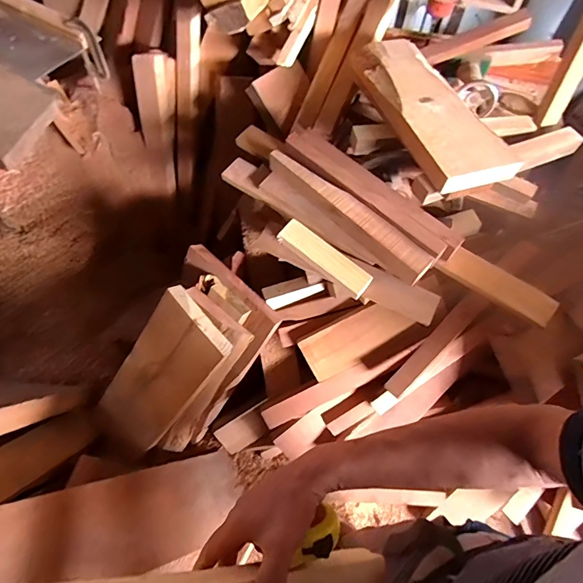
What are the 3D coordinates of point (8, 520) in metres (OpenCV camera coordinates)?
(-0.569, 0.460, 0.816)

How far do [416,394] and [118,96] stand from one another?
1287 mm

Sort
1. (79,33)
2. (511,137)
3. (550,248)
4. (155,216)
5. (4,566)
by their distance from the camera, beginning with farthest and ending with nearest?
1. (155,216)
2. (550,248)
3. (79,33)
4. (511,137)
5. (4,566)

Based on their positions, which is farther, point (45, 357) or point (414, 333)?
point (45, 357)

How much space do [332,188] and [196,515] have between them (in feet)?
2.880

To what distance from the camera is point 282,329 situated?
101.0 centimetres

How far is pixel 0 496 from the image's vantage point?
967mm

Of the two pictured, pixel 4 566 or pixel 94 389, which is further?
pixel 94 389

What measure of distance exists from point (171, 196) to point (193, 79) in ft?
1.201

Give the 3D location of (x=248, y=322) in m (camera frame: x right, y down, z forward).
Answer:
(-0.103, 0.074, 0.972)

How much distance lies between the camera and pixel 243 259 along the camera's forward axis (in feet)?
3.611

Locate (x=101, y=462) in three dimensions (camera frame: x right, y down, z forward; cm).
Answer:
(-52.9, 47.6, 112.8)

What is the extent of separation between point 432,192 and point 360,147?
0.205 m

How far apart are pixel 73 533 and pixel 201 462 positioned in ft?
1.126

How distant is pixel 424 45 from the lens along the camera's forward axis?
1.091m

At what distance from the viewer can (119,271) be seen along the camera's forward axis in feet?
4.604

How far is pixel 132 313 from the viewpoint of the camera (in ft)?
4.562

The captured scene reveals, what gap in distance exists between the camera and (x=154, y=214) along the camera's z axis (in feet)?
4.533

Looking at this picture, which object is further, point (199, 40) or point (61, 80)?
point (61, 80)

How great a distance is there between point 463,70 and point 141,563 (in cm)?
138.5

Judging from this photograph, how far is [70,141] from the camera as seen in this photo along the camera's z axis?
1300mm

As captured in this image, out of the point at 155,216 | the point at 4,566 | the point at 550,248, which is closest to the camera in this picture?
the point at 4,566

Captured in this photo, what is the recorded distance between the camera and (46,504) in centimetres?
86.9
